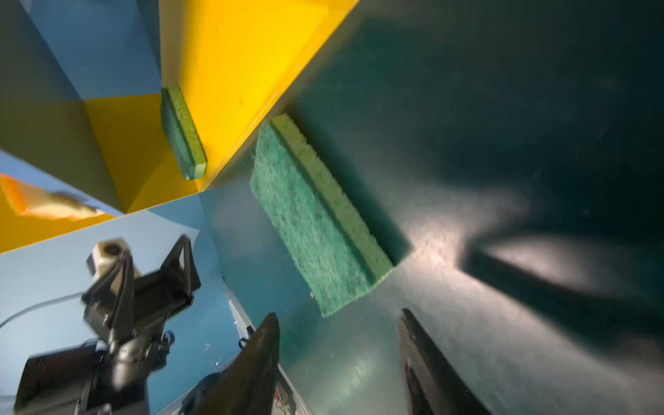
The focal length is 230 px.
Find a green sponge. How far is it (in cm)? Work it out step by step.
Position in the image: (315, 215)
Edges: (259, 133), (361, 296)
Apparent size = sqrt((361 - 259)^2 + (296 - 133)^2) = 192 px
Physical size: about 11.4 cm
Depth = focal length * physical size / apparent size = 230 * 11.4 / 192 = 13.7 cm
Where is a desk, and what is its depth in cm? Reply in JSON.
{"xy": [503, 107], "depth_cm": 7.1}
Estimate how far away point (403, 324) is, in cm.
8.7
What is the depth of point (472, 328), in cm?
10.1
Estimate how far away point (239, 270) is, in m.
0.461
